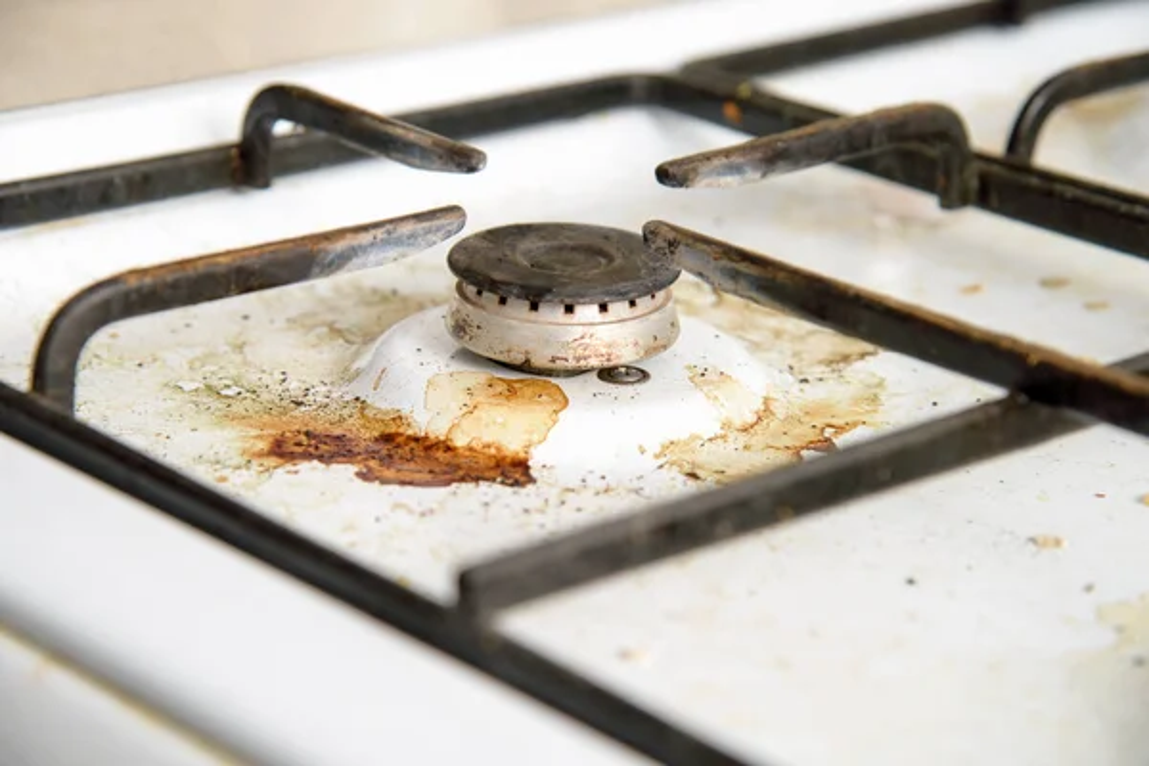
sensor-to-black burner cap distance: 67.5cm
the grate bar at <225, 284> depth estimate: 63.6cm
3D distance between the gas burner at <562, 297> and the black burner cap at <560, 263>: 2.5cm
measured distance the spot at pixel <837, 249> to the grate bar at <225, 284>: 22.6cm
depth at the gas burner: 65.2cm
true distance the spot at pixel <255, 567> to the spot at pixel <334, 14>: 36.6cm
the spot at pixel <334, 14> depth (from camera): 86.5cm
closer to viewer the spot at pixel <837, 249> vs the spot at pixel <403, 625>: the spot at pixel <403, 625>
